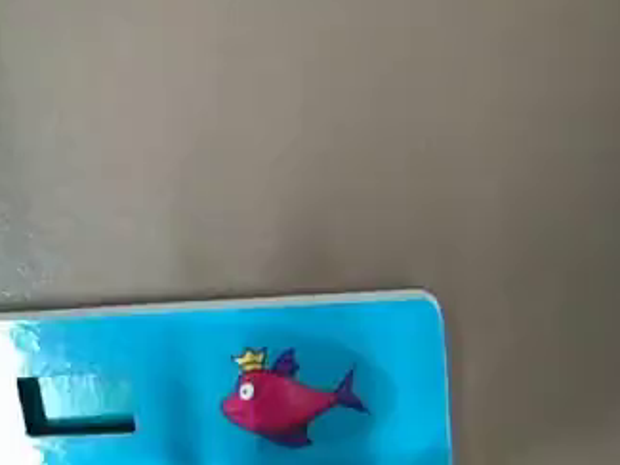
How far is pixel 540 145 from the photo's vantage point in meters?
0.146

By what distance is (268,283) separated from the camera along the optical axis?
0.518ft

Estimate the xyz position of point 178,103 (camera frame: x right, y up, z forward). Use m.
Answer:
(-0.026, 0.026, 0.152)

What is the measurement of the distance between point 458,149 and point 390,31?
27mm

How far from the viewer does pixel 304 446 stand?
0.161m

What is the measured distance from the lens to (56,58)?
0.153m

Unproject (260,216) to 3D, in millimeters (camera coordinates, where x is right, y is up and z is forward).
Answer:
(-10, 3, 155)

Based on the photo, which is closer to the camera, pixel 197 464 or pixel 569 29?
pixel 569 29

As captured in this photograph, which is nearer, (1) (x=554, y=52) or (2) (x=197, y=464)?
(1) (x=554, y=52)

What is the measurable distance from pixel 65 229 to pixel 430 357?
0.082 m

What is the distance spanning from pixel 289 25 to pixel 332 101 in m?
0.017

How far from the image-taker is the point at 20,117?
15.6 cm

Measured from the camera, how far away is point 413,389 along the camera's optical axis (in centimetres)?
15.6

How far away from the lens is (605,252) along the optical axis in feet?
0.488

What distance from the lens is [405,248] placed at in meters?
0.153

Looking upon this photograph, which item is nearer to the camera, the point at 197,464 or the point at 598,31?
the point at 598,31

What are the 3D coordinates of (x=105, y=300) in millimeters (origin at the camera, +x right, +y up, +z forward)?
(-44, -15, 163)

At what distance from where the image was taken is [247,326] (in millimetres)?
157
